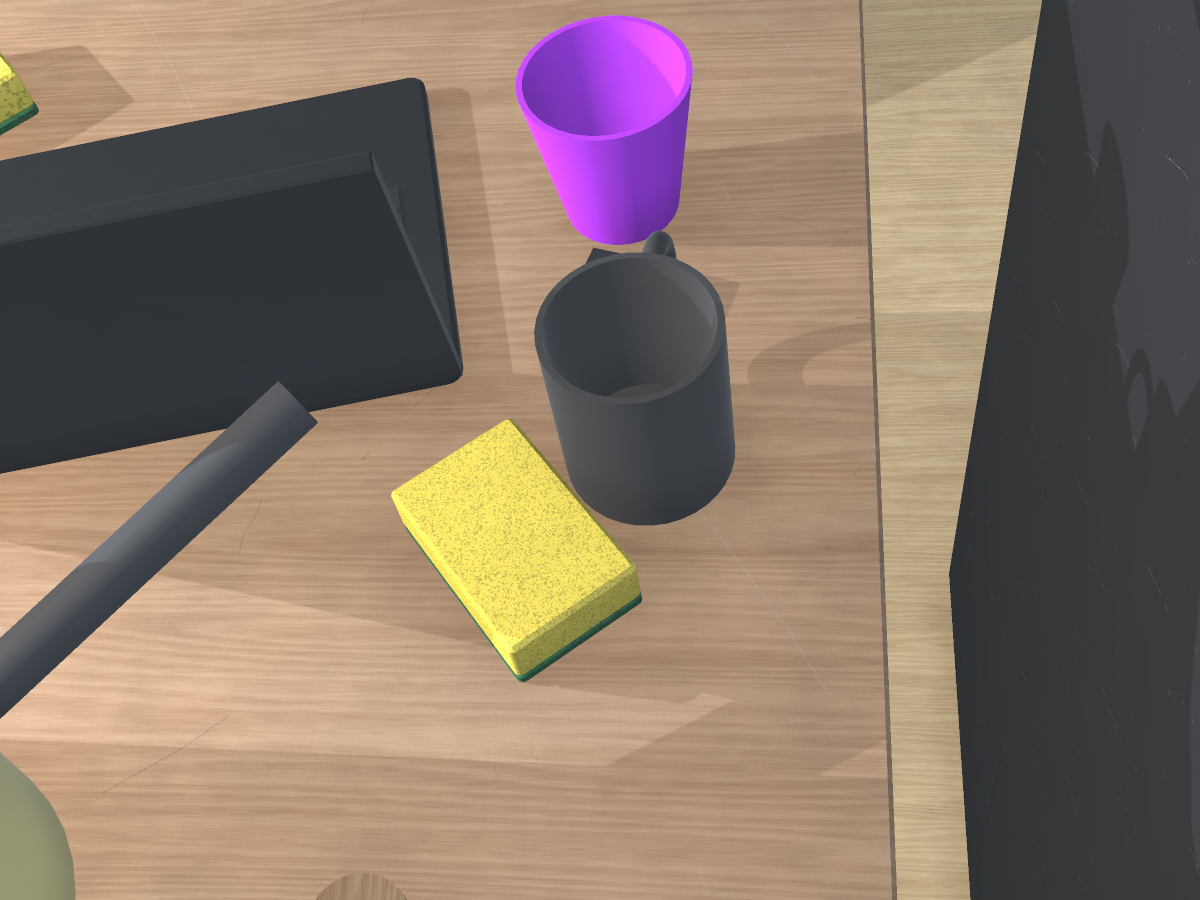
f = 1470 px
closest between the surface at <921, 651> and the mug @ <638, 352>: The mug @ <638, 352>.
lens-to-surface at <46, 445> distance: 0.678 m.
farthest of the cup @ <610, 98> and the sponge @ <518, 549>: The cup.
the surface at <3, 195> depth (from camera): 0.788 m.
